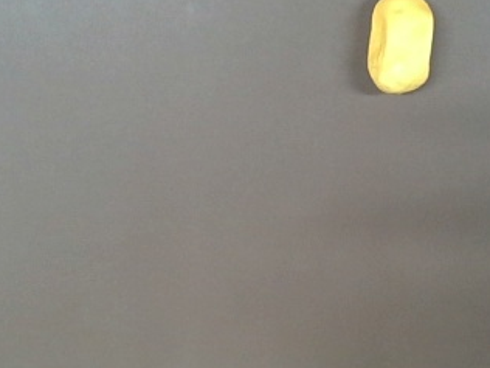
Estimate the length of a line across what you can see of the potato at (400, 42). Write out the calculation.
True size ≈ 6.1 cm
Opposite edges: (367, 39), (434, 46)
Size in pixels = √((434 − 367)² + (46 − 39)²) = 67 px
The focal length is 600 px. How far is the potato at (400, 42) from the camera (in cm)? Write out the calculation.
Depth = focal length × true size / size in pixels = 600 × 6.1 / 67 = 54.6 cm
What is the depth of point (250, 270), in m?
0.654
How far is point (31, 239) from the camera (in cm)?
65.3
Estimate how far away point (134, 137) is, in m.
0.619
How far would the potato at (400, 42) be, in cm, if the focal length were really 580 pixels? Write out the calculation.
Depth = focal length × true size / size in pixels = 580 × 6.1 / 67 = 52.8 cm
